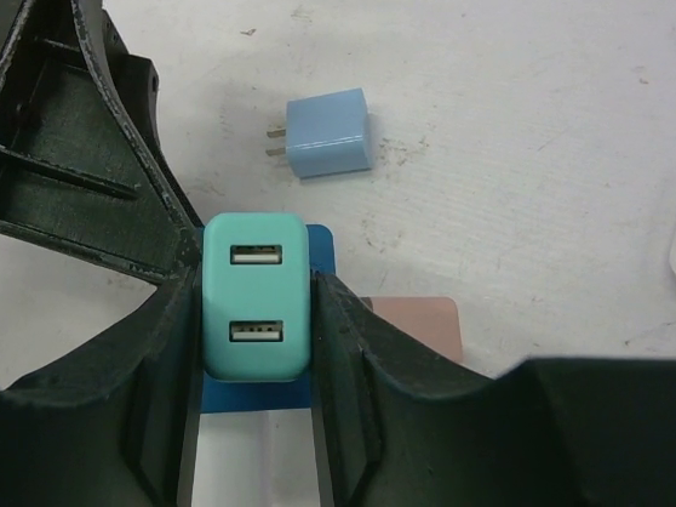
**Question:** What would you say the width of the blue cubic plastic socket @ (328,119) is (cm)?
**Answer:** I'd say 4.3 cm.

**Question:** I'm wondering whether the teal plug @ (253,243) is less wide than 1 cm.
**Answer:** no

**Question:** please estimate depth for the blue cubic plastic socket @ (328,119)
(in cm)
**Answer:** About 28.1 cm.

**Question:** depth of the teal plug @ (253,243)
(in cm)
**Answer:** The camera is 12.7 cm from the teal plug @ (253,243).

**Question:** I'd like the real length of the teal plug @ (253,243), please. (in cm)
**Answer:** Estimated 3.9 cm.

